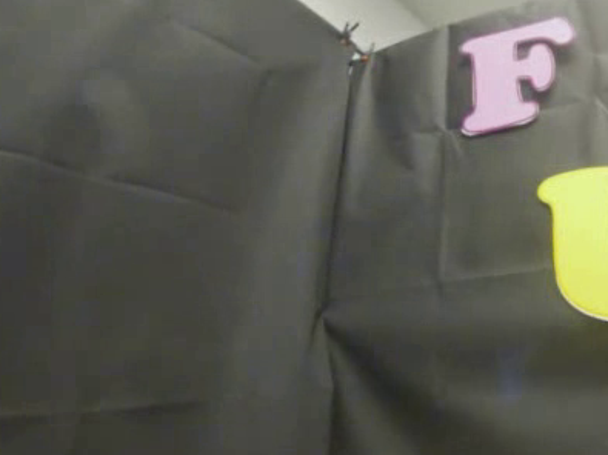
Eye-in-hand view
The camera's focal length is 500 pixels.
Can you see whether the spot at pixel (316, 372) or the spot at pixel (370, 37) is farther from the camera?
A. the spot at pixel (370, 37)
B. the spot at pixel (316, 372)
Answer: A. the spot at pixel (370, 37)
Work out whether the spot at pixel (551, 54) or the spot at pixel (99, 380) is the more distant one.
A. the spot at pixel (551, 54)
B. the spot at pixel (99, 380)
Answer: A. the spot at pixel (551, 54)
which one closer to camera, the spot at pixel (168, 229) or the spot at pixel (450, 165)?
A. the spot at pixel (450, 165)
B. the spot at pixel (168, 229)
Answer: B. the spot at pixel (168, 229)
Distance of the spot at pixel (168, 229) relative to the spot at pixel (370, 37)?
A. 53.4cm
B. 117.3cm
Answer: B. 117.3cm
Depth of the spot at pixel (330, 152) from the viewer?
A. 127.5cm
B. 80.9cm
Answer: A. 127.5cm
